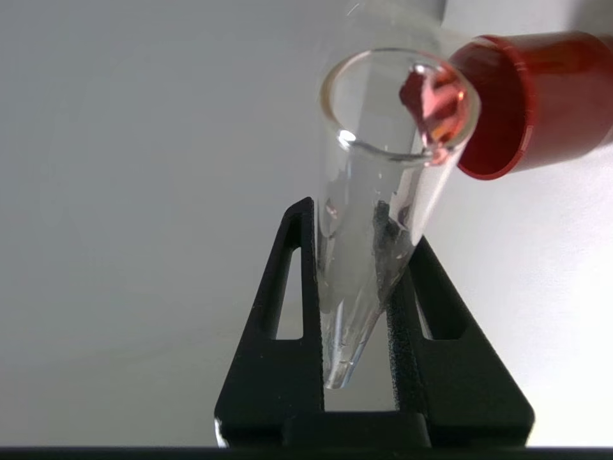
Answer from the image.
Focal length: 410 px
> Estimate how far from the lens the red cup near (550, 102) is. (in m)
The red cup near (550, 102) has a depth from the camera of 0.209 m.
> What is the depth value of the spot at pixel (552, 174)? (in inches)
The depth of the spot at pixel (552, 174) is 12.2 in.
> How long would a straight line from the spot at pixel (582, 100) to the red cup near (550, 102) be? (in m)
The real-world distance between the spot at pixel (582, 100) and the red cup near (550, 102) is approximately 0.026 m.
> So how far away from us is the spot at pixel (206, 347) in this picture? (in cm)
The camera sees the spot at pixel (206, 347) at a depth of 56.9 cm.
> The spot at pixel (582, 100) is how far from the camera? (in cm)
Along the camera's viewing axis, the spot at pixel (582, 100) is 21.8 cm out.
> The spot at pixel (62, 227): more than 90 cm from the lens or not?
No
